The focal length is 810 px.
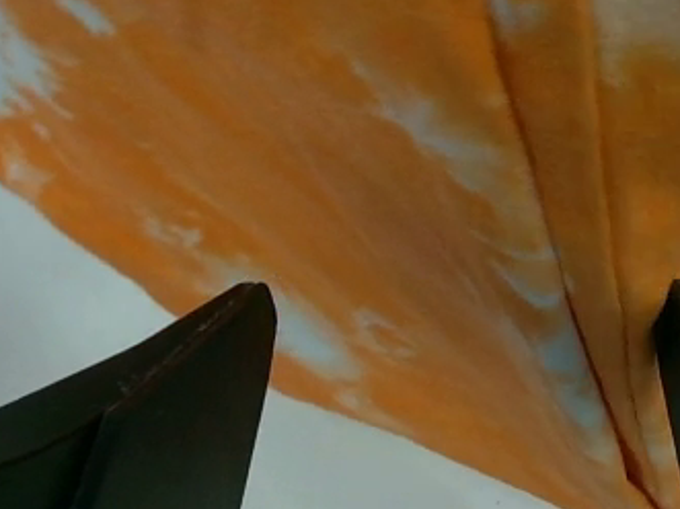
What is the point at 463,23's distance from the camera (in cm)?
10.2

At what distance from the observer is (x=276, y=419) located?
45.4 centimetres

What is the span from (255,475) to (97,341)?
5.15 inches

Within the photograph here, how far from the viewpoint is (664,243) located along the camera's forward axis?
0.120 meters

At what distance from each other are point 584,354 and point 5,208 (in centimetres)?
49.6

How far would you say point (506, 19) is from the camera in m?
0.099

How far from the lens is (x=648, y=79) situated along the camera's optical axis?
101 millimetres

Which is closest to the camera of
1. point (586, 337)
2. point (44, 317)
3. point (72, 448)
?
point (72, 448)

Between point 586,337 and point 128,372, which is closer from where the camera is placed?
point 128,372

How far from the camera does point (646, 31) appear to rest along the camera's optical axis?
9.6 cm

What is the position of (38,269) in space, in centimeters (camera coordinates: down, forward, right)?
(0.8, 53.3, -18.6)

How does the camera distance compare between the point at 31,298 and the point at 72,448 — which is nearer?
the point at 72,448

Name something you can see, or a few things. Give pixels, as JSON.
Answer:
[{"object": "cloth", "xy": [407, 54]}]

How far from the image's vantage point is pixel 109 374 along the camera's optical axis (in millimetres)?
105

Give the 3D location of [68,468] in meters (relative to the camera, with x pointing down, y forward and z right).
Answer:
(0.020, 0.081, -0.025)

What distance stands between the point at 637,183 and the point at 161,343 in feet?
0.234

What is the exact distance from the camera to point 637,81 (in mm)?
101
